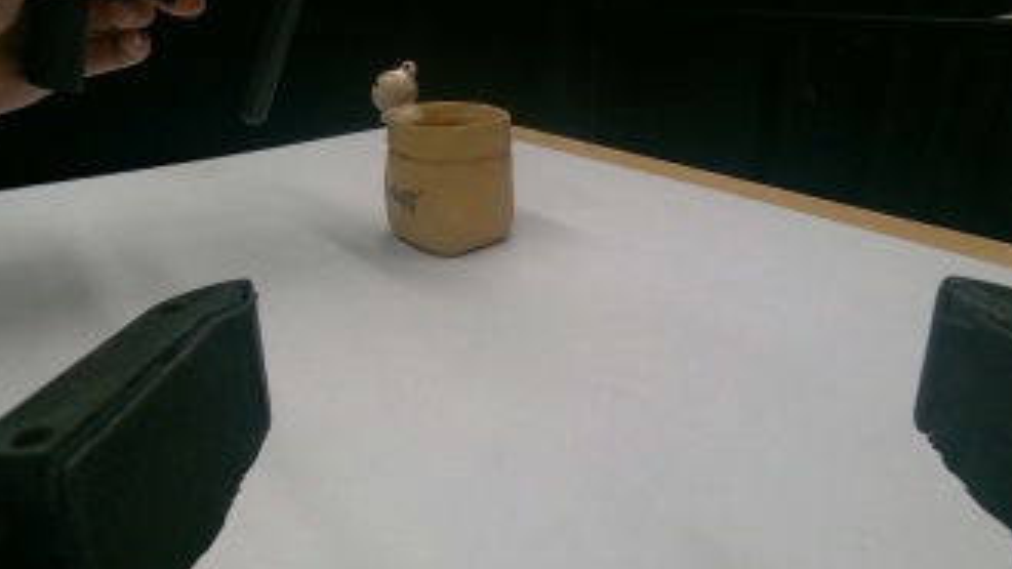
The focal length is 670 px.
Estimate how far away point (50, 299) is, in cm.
34.4
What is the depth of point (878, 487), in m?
0.215
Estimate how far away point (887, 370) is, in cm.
27.8
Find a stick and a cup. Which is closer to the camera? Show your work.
Stick: at (275, 47), depth: about 30.6 cm
Cup: at (453, 179), depth: about 37.7 cm
Depths: 30.6 < 37.7
Closer to the camera: stick
